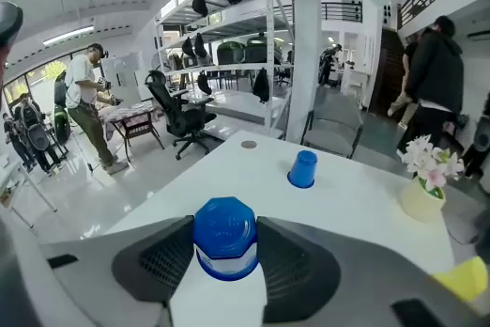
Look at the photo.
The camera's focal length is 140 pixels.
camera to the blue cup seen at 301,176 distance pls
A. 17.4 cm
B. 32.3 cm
B
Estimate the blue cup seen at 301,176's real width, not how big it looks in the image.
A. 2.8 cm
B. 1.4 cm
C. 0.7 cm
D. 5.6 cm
D
